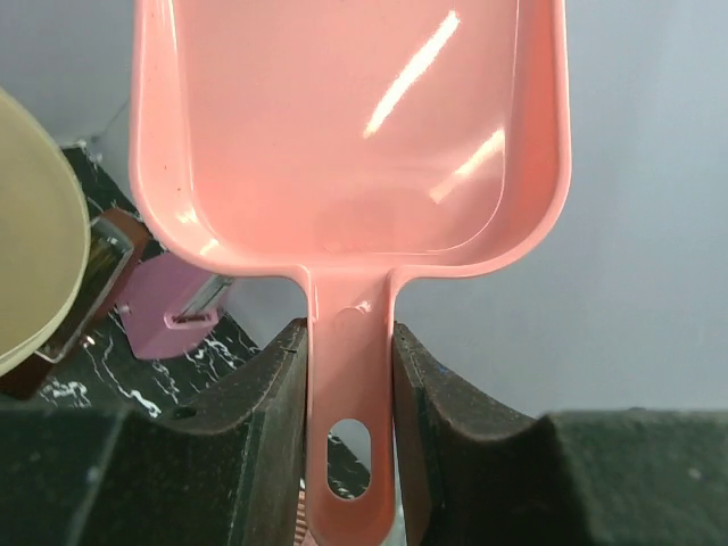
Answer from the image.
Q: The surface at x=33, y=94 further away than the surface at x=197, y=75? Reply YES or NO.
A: YES
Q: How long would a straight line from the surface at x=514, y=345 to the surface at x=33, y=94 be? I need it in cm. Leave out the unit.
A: 65.8
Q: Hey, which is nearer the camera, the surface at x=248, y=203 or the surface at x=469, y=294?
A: surface at x=248, y=203
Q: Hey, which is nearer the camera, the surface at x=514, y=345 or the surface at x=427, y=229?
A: surface at x=427, y=229
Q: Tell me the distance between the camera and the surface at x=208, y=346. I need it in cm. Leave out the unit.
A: 62.1
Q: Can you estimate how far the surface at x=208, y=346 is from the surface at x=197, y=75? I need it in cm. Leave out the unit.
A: 51.1
